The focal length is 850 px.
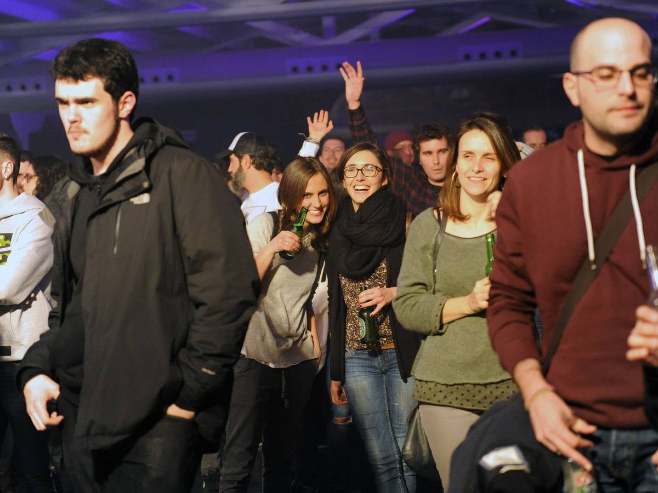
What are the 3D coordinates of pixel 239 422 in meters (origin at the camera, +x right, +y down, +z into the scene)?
(-0.49, 0.96, 4.63)

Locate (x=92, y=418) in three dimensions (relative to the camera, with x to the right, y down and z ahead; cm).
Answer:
(-73, 53, 261)

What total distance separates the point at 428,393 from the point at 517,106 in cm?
1207

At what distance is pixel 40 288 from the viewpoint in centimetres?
475

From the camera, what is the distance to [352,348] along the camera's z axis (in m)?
4.61

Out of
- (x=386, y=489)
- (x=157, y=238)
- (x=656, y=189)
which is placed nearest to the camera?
(x=656, y=189)

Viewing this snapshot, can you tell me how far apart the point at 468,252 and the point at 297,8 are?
8025mm

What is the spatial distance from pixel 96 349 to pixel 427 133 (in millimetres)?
3714

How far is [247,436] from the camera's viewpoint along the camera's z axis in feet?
15.2

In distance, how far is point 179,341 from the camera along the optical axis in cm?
266

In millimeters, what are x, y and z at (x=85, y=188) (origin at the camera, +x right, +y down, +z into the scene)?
(-826, -198, 2876)

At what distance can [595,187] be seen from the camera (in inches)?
85.5

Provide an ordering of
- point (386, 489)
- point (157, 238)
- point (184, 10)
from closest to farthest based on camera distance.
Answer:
point (157, 238), point (386, 489), point (184, 10)

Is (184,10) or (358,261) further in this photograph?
(184,10)

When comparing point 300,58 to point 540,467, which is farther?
point 300,58

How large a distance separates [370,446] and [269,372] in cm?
69

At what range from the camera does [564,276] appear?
2.20m

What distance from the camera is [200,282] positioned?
2.62 meters

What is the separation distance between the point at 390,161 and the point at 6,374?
8.52 feet

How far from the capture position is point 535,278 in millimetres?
2258

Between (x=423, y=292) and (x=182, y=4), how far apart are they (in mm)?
8211

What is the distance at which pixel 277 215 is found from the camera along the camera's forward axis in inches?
192

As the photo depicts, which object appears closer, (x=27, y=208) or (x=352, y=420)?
(x=27, y=208)
